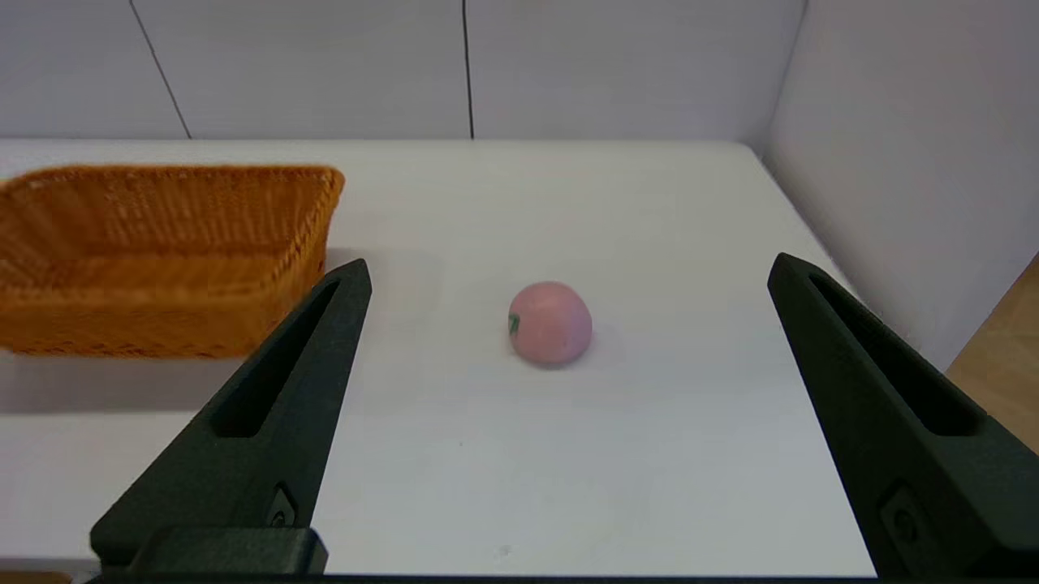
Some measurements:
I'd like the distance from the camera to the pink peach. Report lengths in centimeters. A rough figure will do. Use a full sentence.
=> From the viewpoint of this photo, the pink peach is 35 cm away.
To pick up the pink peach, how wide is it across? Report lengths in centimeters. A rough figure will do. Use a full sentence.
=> The breadth of the pink peach is about 6 cm.
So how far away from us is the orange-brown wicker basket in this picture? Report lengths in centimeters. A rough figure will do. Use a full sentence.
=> Measured from the camera, the orange-brown wicker basket is 49 cm away.
